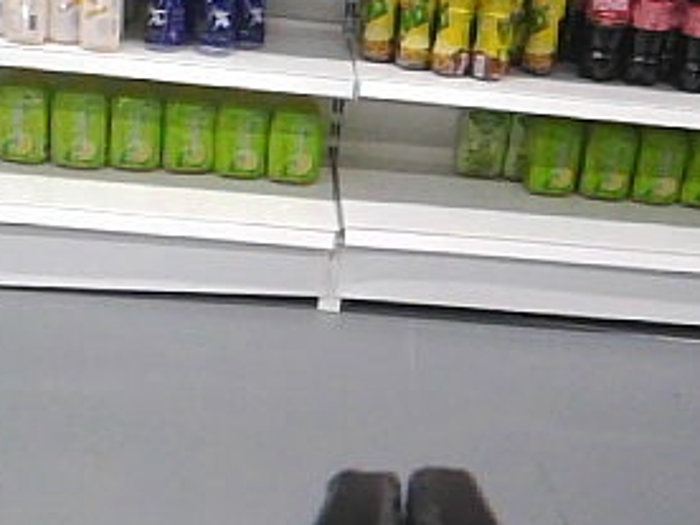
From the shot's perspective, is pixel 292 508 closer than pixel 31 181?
Yes

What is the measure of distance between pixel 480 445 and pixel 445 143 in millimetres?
857

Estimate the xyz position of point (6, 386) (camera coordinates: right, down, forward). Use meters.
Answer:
(-0.523, 0.190, 1.947)

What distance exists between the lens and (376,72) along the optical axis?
7.449 feet

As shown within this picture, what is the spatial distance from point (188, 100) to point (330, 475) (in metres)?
0.843

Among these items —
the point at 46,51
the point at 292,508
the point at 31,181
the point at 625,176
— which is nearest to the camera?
the point at 292,508

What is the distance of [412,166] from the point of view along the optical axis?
8.481 feet

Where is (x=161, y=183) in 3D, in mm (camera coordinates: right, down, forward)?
(-351, -146, 2352)

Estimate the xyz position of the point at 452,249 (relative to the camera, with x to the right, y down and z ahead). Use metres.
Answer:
(0.185, -0.022, 2.258)

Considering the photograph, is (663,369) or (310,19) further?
(310,19)

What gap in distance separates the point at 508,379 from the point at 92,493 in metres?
0.756

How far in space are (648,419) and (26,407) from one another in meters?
0.992

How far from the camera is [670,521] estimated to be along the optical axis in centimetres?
180.8

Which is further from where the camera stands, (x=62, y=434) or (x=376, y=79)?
(x=376, y=79)

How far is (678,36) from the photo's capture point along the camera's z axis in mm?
2324

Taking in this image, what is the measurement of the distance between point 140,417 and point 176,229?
1.372 ft

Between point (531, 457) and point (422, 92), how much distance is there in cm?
68.8

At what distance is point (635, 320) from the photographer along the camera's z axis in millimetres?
2390

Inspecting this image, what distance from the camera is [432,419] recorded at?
6.527ft

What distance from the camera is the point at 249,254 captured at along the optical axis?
2245 millimetres

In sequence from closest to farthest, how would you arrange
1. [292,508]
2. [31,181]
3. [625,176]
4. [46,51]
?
[292,508], [46,51], [31,181], [625,176]

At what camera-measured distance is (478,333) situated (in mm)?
2288

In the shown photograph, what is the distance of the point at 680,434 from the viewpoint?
203.3 centimetres
